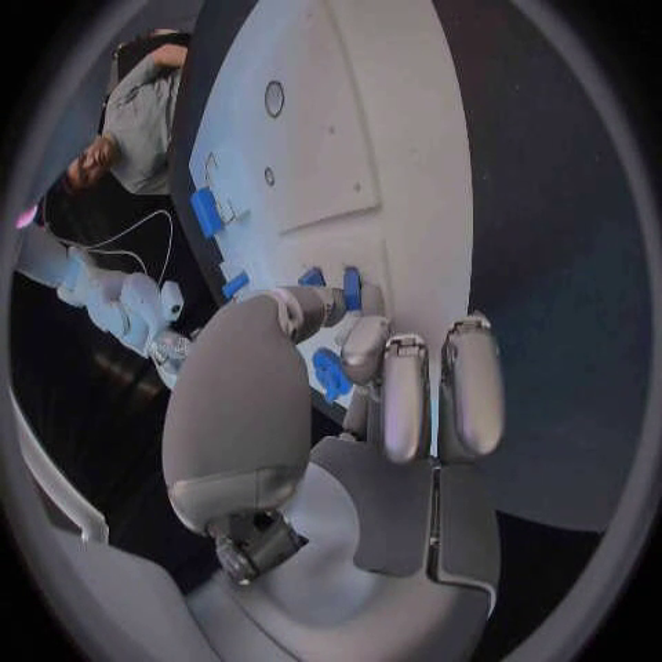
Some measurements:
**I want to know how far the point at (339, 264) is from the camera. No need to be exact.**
14 cm

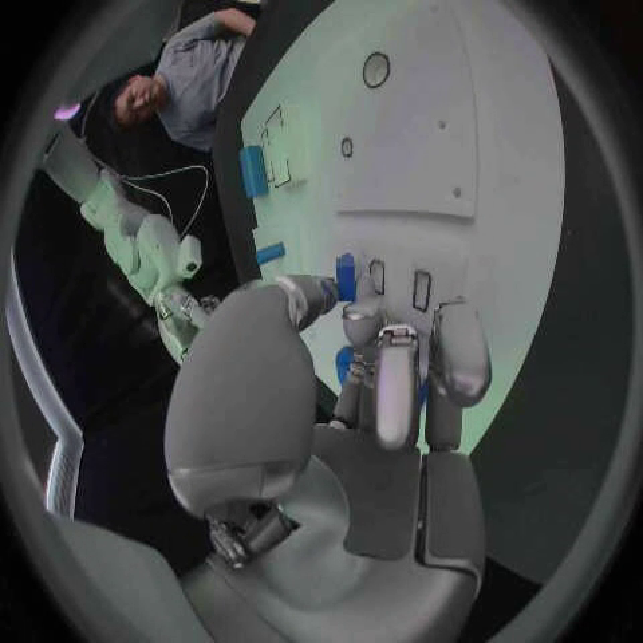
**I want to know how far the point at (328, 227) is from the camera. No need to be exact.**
17 cm

